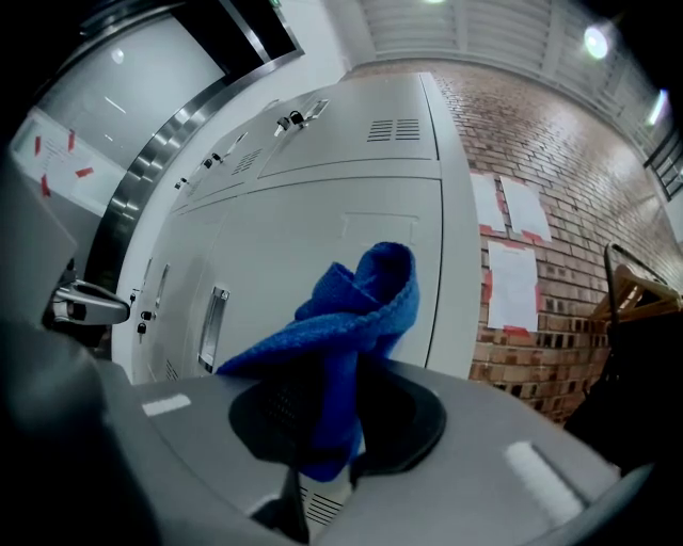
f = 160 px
Operator: Which one's further back, the surface at (243, 314) or the surface at (231, 234)?
(A) the surface at (231, 234)
(B) the surface at (243, 314)
Robot: A
Operator: Which would the camera see as farther away: the surface at (290, 179) or the surface at (305, 229)?
(A) the surface at (305, 229)
(B) the surface at (290, 179)
Robot: B
Operator: Looking at this photo, what's the depth of the surface at (216, 172)?
(A) 33.3 cm
(B) 21.0 cm
Robot: A
Operator: how far away is the surface at (412, 260) from the camera in this shot
(A) 4.1 cm
(B) 8.6 cm
Robot: B
